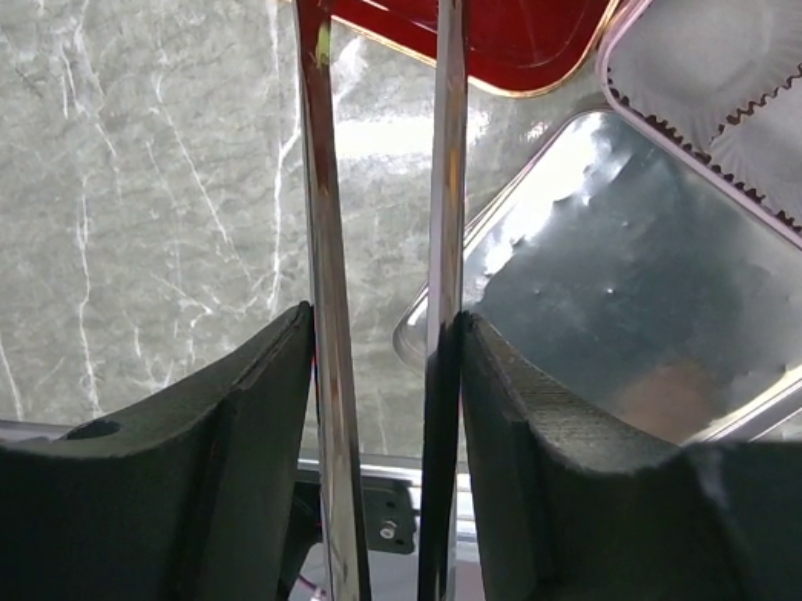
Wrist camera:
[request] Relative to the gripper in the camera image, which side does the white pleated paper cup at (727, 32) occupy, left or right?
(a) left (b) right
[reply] b
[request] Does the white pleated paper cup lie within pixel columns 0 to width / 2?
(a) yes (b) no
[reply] b
